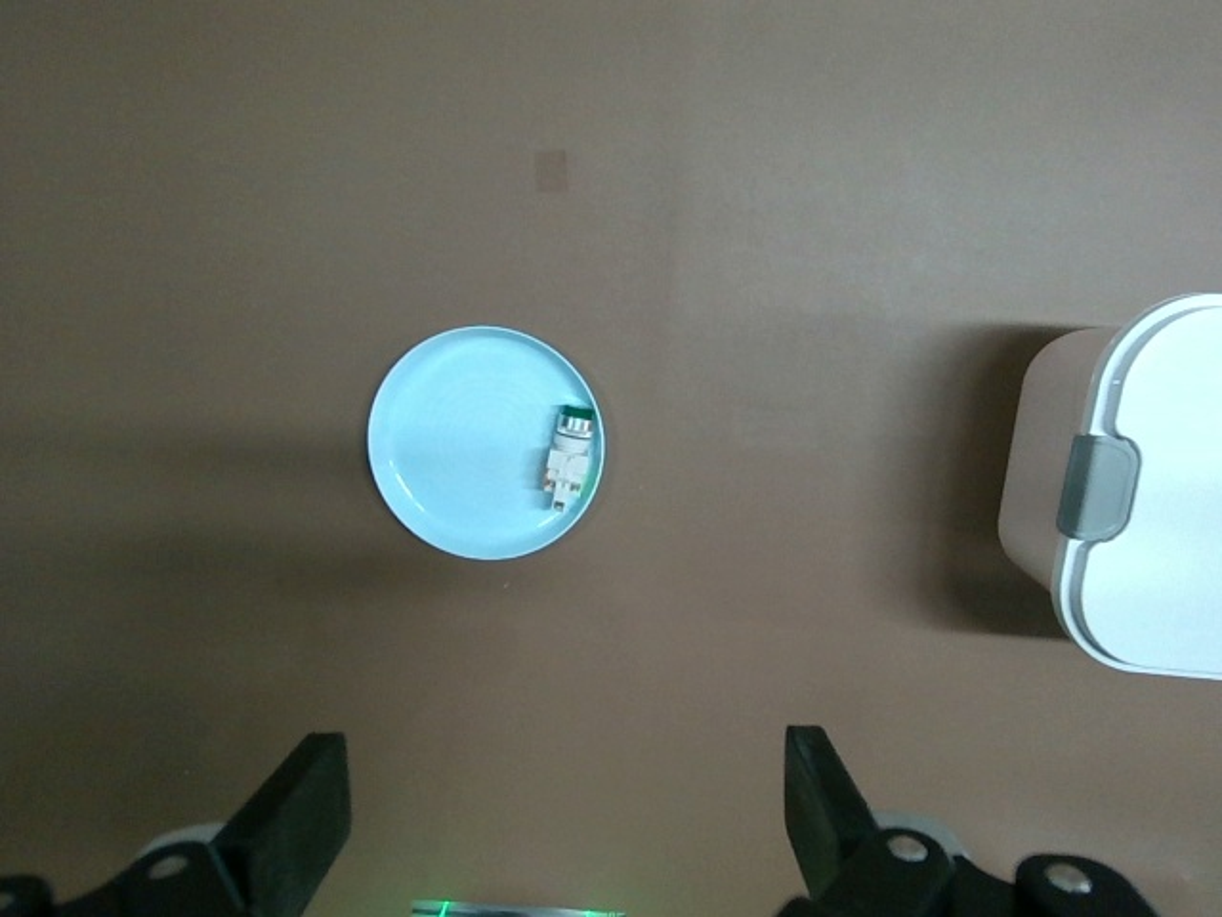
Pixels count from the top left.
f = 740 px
- need width of the light blue plate at pixel (449,459)
Report lengths in inches. Digits only.
= 7.3
- Which lies at a shorter distance from the camera: the light blue plate at pixel (449,459) or the white box at pixel (1150,572)?
= white box
- If I drew a straight line from the light blue plate at pixel (449,459) to the small white-and-green component at pixel (569,459), how long would it be? Report lengths in inches. Digits only.
= 4.1
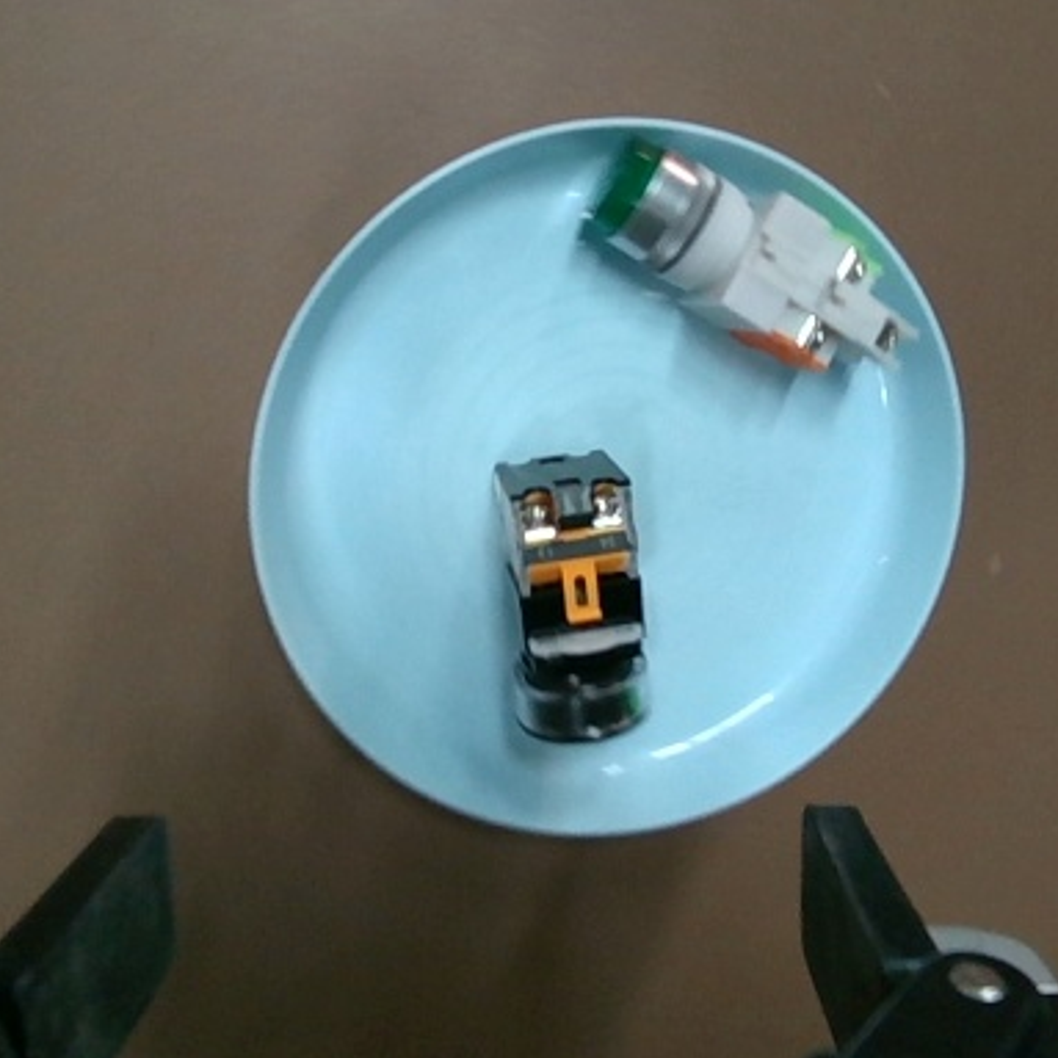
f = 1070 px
- need width of the blue plate at pixel (388,501)
Report lengths in inches. Digits only.
= 7.3
- If I drew a straight line from the white-and-green component at pixel (749,261) to the orange switch at pixel (575,598), how long would it be? Report lengths in inches. Digits only.
= 3.5
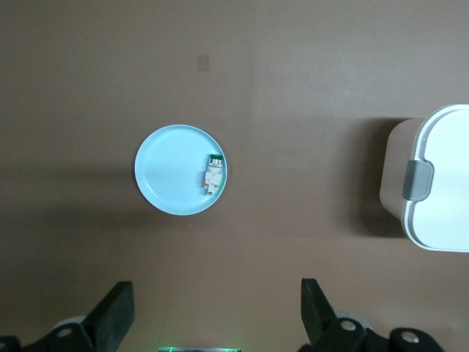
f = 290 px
- need width of the plate at pixel (173,172)
Report lengths in inches. Digits only.
= 7.4
